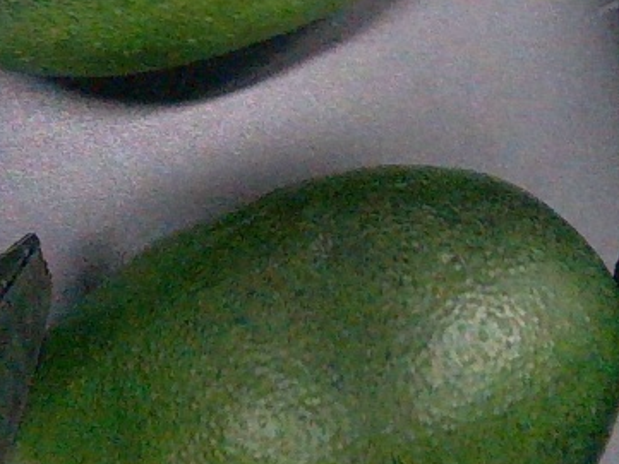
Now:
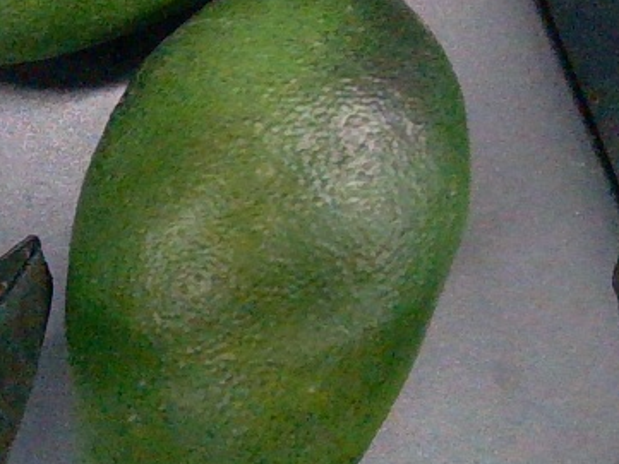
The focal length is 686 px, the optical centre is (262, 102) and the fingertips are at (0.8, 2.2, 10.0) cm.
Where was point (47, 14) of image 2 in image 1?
[142, 33]
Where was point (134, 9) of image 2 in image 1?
[233, 34]
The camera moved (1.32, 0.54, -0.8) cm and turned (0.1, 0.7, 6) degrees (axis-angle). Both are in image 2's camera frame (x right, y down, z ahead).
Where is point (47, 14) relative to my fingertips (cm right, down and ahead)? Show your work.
In image 1: (142, 33)
Lens distortion: small
Corrected for the turn = (142, 33) rotated by (-0.1, -0.7, -6) degrees = (127, 47)
Parallax in x = 127 - 47 = 80 px
Pixels from centre = 127 - 262 = -135 px
Depth = (focal length * move right - pixels from centre * move ahead) / parallax = (686 * 1.32 - (-135) * (-0.8)) / 80 = (905.52 - 108) / 80 = 797.52 / 80 = 10.0 cm
Right of the camera = (x - centre x) * depth / focal length = (47 - 262) * 10.0 / 686 = -3.1 cm
Down from the camera = (y - centre y) * depth / focal length = (14 - 102) * 10.0 / 686 = -1.3 cm
Offset = (right, down, depth) - fingertips = (-3.1, -1.3, 10.0) - (0.8, 2.2, 10.0) = (-3.9, -3.5, 0.0) cm
Would the fingertips close on that exact spot? no
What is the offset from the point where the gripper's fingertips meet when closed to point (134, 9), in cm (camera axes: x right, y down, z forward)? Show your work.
In image 1: (233, 34)
Lens distortion: small
Corrected for the turn = (233, 34) rotated by (-0.1, -0.7, -6) degrees = (218, 39)
Parallax in x = 218 - 134 = 84 px
Pixels from centre = 218 - 262 = -44 px
Depth = (focal length * move right - pixels from centre * move ahead) / parallax = (686 * 1.32 - (-44) * (-0.8)) / 84 = (905.52 - 35.2) / 84 = 870.32 / 84 = 10.4 cm
Right of the camera = (x - centre x) * depth / focal length = (134 - 262) * 10.4 / 686 = -1.9 cm
Down from the camera = (y - centre y) * depth / focal length = (9 - 102) * 10.4 / 686 = -1.4 cm
Offset = (right, down, depth) - fingertips = (-1.9, -1.4, 10.4) - (0.8, 2.2, 10.0) = (-2.7, -3.6, 0.4) cm
Would the fingertips close on that exact spot? no
